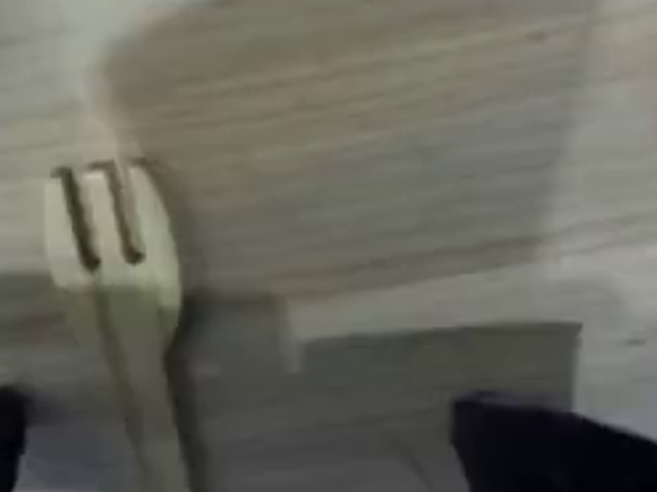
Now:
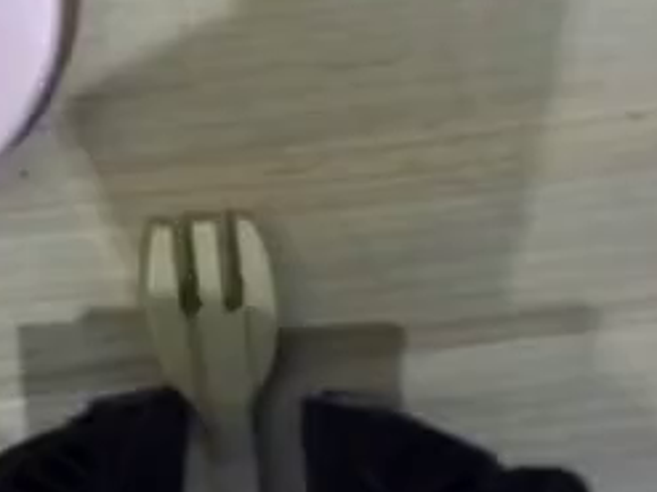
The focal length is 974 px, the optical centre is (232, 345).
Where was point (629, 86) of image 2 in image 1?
[527, 5]
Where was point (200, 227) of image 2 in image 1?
[92, 176]
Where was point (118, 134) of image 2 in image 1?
[3, 85]
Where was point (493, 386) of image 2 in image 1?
[414, 329]
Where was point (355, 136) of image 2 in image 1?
[245, 75]
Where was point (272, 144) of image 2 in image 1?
[161, 88]
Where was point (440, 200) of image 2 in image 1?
[340, 137]
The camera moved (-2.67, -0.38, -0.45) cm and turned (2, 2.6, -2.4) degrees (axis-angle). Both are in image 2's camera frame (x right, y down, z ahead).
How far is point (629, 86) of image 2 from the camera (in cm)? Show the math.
Same point in image 1: (527, 5)
Lens distortion: small
Corrected for the turn = (527, 5) rotated by (-2, -2.6, 2.4) degrees = (489, 58)
Shift in x = 489 - 629 = -140 px
Pixels from centre = 489 - 232 = 257 px
Depth = (focal length * move right - pixels from centre * move ahead) / shift = (974 * (-2.67) - 257 * (-0.45)) / (-140) = (-2600.58 - (-115.65)) / (-140) = -2484.93 / (-140) = 17.7 cm
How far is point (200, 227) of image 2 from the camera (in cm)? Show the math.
Same point in image 1: (92, 176)
Lens distortion: small
Corrected for the turn = (92, 176) rotated by (-2, -2.6, 2.4) degrees = (54, 203)
Shift in x = 54 - 200 = -146 px
Pixels from centre = 54 - 232 = -178 px
Depth = (focal length * move right - pixels from centre * move ahead) / shift = (974 * (-2.67) - (-178) * (-0.45)) / (-146) = (-2600.58 - 80.1) / (-146) = -2680.68 / (-146) = 18.4 cm
